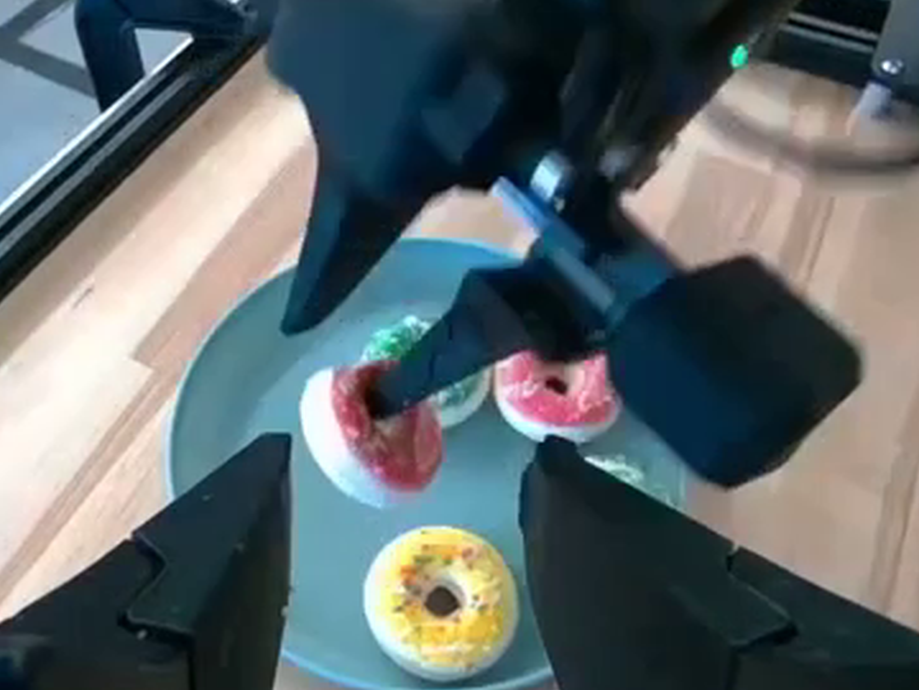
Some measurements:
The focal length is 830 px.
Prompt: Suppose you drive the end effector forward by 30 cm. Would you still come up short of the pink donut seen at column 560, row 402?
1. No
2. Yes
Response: 1.

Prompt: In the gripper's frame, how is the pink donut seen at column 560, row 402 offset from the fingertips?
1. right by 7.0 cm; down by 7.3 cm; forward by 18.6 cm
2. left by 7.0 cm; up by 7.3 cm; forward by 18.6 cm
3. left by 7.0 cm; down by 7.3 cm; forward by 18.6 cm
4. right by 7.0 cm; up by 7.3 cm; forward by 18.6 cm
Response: 1.

